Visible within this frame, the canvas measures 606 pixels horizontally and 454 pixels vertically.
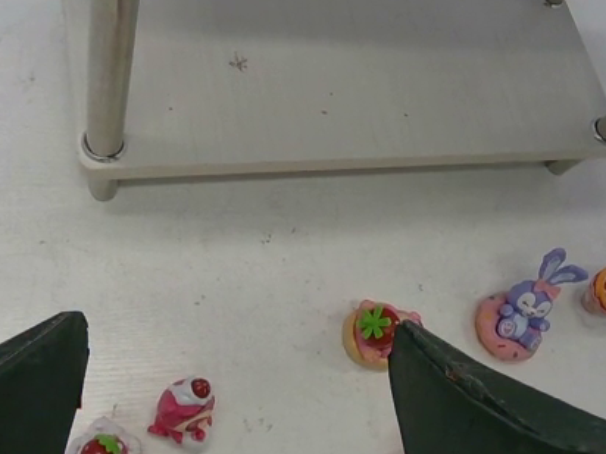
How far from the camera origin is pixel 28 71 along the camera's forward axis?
46.8 centimetres

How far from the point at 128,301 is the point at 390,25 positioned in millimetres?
332

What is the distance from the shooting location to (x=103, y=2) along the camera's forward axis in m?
0.270

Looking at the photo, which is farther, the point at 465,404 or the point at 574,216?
the point at 574,216

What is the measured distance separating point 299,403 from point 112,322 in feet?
0.504

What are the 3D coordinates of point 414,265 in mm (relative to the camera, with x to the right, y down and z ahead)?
(98, 34, 521)

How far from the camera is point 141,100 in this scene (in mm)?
419

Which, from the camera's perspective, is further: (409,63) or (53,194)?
(409,63)

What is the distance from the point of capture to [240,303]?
1.483 ft

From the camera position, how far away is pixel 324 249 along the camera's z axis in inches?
19.54

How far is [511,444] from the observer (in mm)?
79

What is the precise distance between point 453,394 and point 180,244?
0.374 metres

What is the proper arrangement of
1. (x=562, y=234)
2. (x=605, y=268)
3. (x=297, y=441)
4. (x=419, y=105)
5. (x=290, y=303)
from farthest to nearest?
(x=562, y=234)
(x=605, y=268)
(x=419, y=105)
(x=290, y=303)
(x=297, y=441)

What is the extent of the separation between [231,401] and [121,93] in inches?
9.07

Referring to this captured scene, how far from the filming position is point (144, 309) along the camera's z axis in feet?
1.392

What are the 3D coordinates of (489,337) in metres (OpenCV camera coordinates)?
(0.157, 0.094, 0.499)

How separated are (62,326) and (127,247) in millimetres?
322

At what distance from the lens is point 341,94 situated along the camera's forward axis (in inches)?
19.04

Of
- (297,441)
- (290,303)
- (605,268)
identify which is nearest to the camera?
(297,441)

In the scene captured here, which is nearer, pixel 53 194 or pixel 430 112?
pixel 53 194

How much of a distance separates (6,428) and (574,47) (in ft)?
2.101

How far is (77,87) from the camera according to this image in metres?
0.405

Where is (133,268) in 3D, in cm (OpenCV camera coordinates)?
(-13.0, 3.1, 43.4)
